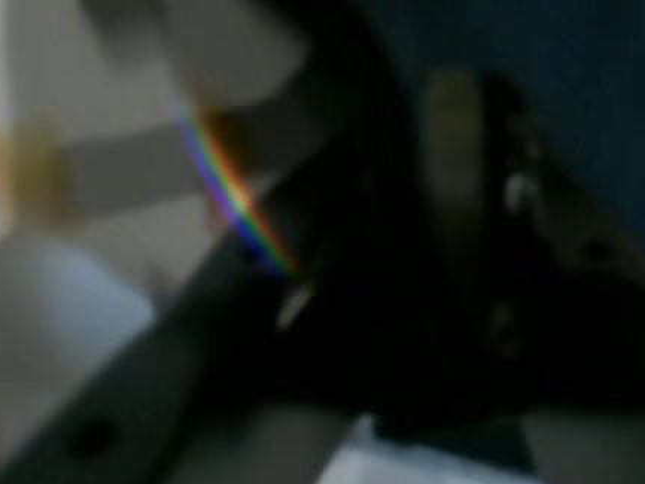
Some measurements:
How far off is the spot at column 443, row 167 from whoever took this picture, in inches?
3.9 in
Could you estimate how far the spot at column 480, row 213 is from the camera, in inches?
3.9 in
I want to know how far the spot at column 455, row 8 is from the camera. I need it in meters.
0.143 m
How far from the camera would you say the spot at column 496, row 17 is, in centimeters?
14.7 cm
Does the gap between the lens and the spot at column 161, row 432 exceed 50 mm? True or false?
True
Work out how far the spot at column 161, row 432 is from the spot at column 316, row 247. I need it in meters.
0.028 m
